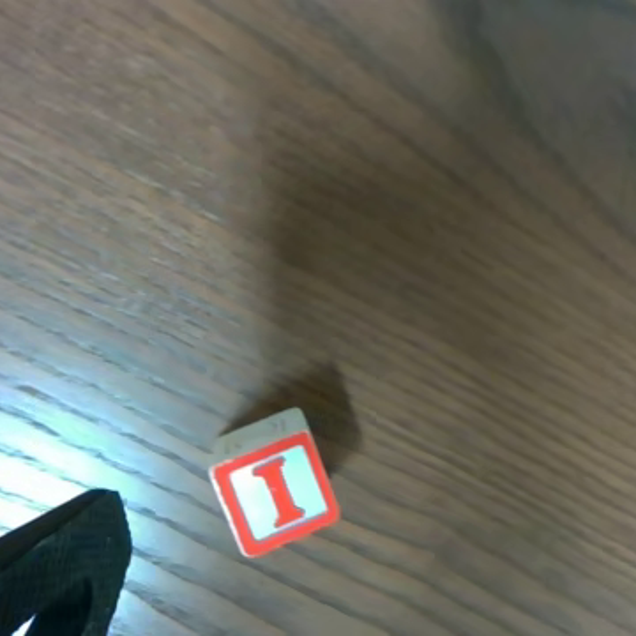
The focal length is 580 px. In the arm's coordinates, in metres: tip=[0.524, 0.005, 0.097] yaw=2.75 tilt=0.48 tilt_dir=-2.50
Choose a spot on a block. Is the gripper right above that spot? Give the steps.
Block: at (269, 477)
Spot straight below the gripper: (306, 406)
Offset right in the picture ≈ -0.014 m
Offset up in the picture ≈ -0.016 m
Picture right, in the arm's axes = (cos(yaw), sin(yaw)) = (cos(2.75), sin(2.75)) = (-0.924, 0.382)
Picture up, in the arm's axes = (-sin(yaw), cos(yaw)) = (-0.382, -0.924)
Move = offset right × picture right + offset up × picture up = -0.014 × (-0.924, 0.382) + (-0.016) × (-0.382, -0.924) = (0.019, 0.009) m
Goal = tip + move = (0.524, 0.005) + (0.019, 0.009) = (0.543, 0.014) m
Length of the move = √(0.019² + 0.009²) = 0.021 m
Lined up (within 0.02 m)? 0.021 ≥ 0.02, so no
